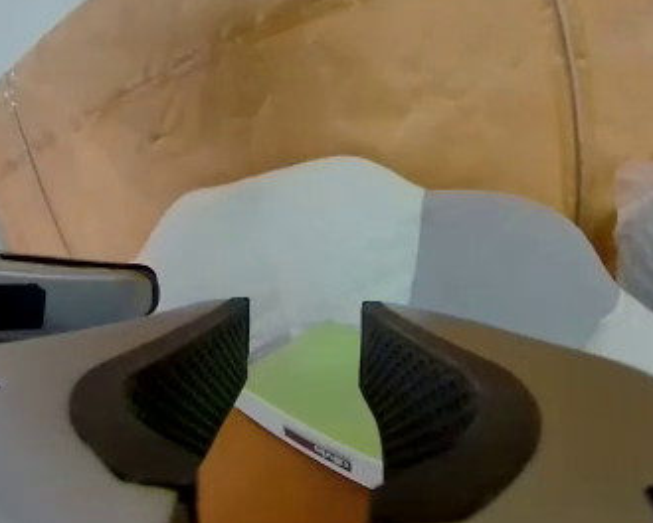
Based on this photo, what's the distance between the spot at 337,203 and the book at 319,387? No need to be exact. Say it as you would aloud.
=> Twenty-two centimetres.
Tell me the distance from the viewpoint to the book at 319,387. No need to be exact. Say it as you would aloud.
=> Thirty-one centimetres.
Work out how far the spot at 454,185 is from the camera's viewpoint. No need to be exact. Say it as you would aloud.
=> Forty-five centimetres.
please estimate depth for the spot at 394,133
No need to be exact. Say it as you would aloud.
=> Forty-two centimetres.
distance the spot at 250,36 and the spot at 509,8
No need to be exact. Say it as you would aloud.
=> Forty centimetres.
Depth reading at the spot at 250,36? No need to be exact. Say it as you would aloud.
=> Thirty-six centimetres.
